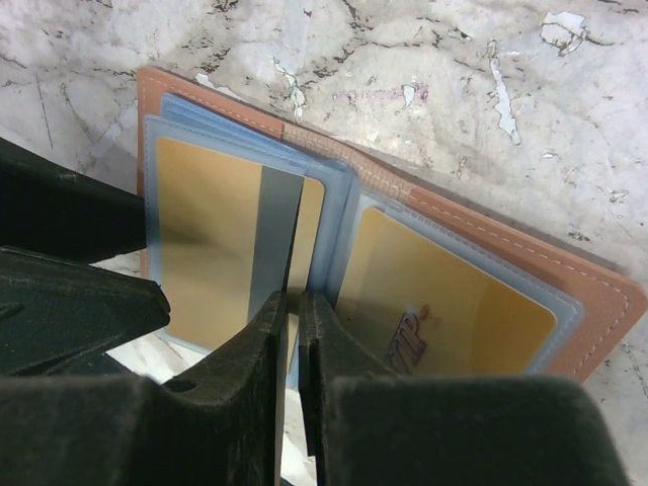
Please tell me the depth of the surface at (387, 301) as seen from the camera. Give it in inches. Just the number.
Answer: 5.2
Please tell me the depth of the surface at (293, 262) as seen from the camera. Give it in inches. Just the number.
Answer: 5.7
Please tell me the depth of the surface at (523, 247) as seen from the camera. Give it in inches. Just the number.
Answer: 4.3
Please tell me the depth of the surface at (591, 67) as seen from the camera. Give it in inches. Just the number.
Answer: 3.6
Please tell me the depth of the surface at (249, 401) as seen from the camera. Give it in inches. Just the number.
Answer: 2.7
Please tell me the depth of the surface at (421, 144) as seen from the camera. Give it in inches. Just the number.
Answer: 4.5
